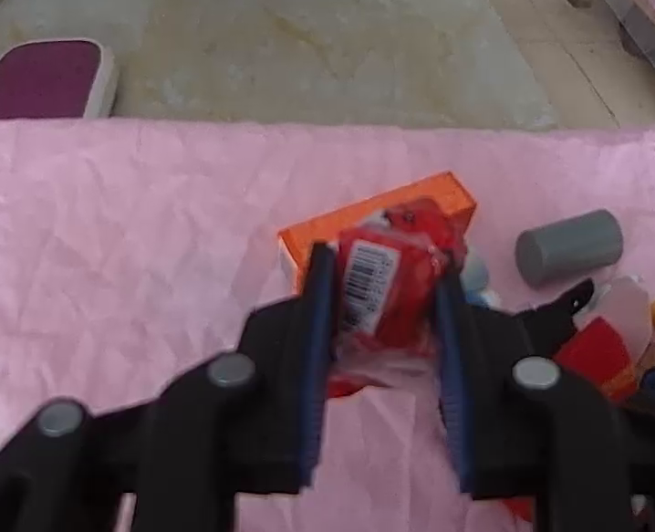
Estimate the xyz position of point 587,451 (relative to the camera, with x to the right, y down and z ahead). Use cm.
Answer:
(3.3, 2.6, 6.6)

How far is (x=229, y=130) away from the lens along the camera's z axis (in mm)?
292

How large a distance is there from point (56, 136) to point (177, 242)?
4.02 inches

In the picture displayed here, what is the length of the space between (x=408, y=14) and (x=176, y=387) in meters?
1.856

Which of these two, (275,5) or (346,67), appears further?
(275,5)

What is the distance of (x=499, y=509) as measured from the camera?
19.9 centimetres

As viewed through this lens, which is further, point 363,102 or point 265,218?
point 363,102

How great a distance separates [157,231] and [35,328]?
7.4 centimetres

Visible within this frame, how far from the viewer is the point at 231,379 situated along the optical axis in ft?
0.272

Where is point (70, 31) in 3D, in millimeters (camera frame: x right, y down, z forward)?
(-830, -687, 1529)

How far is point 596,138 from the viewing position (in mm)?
315

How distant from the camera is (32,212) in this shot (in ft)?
0.827

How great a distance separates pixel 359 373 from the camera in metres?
0.121

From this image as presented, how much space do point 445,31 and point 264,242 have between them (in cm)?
165.1

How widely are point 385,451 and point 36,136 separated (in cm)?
23.9

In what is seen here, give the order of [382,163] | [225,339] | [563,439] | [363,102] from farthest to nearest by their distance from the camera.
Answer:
1. [363,102]
2. [382,163]
3. [225,339]
4. [563,439]

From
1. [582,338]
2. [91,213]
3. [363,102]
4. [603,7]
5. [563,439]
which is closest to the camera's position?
[563,439]

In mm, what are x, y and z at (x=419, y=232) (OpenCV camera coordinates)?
(20, -7, 125)

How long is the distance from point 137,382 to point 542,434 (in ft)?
0.584

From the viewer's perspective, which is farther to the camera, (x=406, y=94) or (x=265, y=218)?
(x=406, y=94)

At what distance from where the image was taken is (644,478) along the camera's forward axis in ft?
0.224

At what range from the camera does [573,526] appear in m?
0.055

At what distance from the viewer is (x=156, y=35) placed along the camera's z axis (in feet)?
5.072
